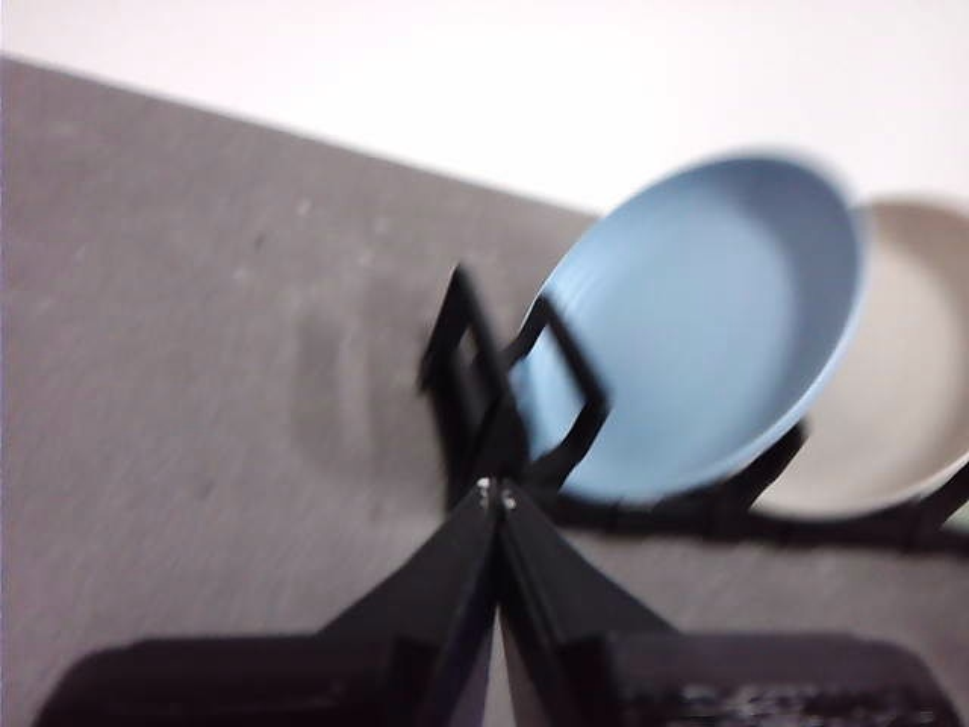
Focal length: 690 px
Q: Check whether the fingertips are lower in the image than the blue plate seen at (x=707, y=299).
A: yes
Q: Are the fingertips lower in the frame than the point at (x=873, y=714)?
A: no
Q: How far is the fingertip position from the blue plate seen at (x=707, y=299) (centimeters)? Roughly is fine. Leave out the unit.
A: 28
